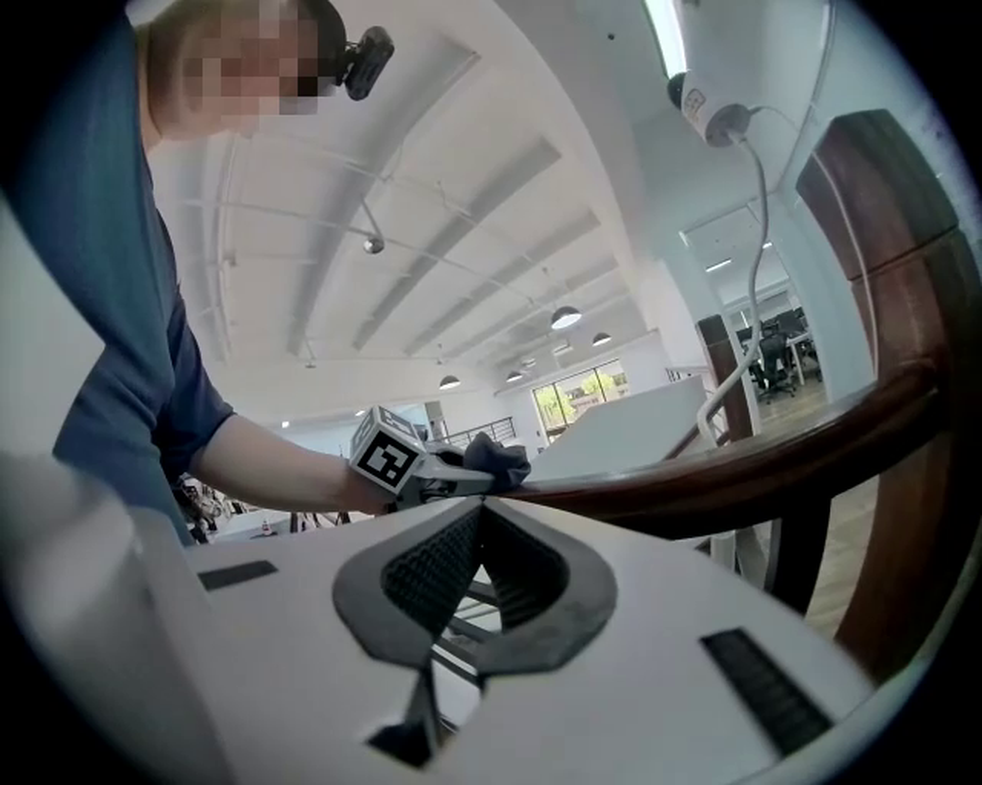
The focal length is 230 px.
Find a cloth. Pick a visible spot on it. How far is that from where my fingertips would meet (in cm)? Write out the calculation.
Where the fingertips would meet: pixel (475, 496), depth ≈ 10.7 cm
Cloth: pixel (510, 465), depth ≈ 31.0 cm
Ahead = object depth − fingertip depth = 31.0 − 10.7 = 20.3 cm
Right of the fingertips ≈ 3.5 cm
Down from the fingertips ≈ 5.4 cm
Total distance = √(ahead² + right² + down²) = √(20.3² + 3.5² + 5.4²) = 21.3 cm
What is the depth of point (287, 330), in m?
3.437
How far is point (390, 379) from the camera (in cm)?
532.8
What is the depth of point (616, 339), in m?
5.781
